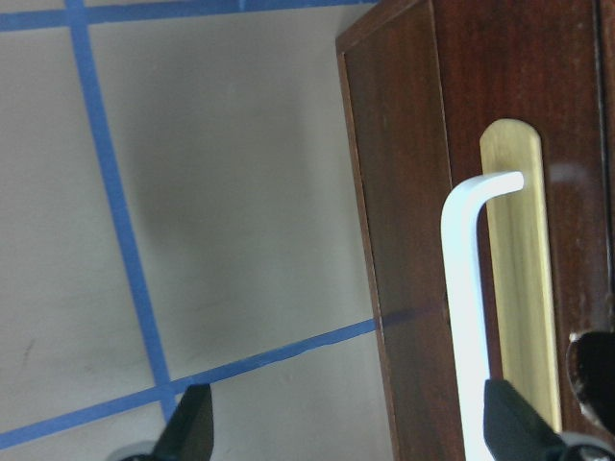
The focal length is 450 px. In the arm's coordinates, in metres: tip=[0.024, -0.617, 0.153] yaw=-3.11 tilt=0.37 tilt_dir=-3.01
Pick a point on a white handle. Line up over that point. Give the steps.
White handle: at (464, 202)
Where the gripper would land: (246, 299)
Error right in the picture ≈ 0.049 m
Error up in the picture ≈ 0.066 m
Picture right, in the arm's axes = (cos(yaw), sin(yaw)) = (cos(-3.11), sin(-3.11)) = (-1.000, -0.032)
Picture up, in the arm's axes = (-sin(yaw), cos(yaw)) = (0.032, -1.000)
Move = error right × picture right + error up × picture up = 0.049 × (-1.000, -0.032) + 0.066 × (0.032, -1.000) = (-0.047, -0.068) m
Target = tip + move = (0.024, -0.617) + (-0.047, -0.068) = (-0.023, -0.685) m
Distance to move = √((-0.047)² + (-0.068)²) = 0.083 m
Lined up to begin with (within 0.02 m)? 0.083 ≥ 0.02, so no
